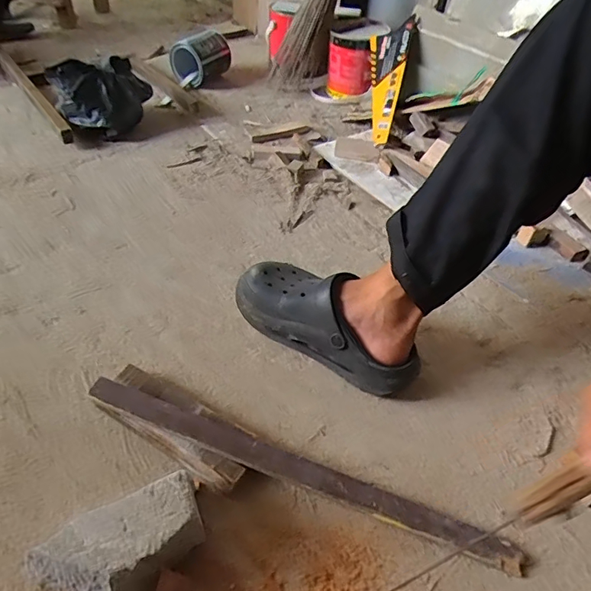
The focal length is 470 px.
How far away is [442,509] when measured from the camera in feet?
1.706

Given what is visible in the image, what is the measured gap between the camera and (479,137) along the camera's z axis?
50.8 centimetres

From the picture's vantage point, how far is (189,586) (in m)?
0.448

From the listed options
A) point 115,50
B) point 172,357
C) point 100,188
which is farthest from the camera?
point 115,50

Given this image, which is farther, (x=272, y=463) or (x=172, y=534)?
(x=272, y=463)

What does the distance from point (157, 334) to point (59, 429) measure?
0.564 feet

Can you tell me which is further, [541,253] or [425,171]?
[425,171]

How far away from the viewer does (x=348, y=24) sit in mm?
1241

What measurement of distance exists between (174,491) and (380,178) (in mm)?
739

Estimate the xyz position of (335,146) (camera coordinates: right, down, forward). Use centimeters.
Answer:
(8.9, -32.9, 102.9)

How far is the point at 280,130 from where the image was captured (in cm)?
108.5

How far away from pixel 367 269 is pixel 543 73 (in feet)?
1.302

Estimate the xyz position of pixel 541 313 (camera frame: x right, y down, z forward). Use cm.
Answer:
(38.7, 2.8, 73.2)

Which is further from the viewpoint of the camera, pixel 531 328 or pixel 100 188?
pixel 100 188

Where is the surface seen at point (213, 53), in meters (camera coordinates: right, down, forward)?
(-0.214, -0.630, 1.213)

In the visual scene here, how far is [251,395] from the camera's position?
60.7 cm

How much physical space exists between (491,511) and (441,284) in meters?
0.261

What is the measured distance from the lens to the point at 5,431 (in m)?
0.547

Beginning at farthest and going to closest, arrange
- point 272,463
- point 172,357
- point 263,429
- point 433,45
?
point 433,45 > point 172,357 > point 263,429 > point 272,463

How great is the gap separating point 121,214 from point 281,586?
2.102 ft

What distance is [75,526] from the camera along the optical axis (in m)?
0.422

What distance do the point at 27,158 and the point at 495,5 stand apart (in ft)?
3.435

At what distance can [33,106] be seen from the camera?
1049 mm
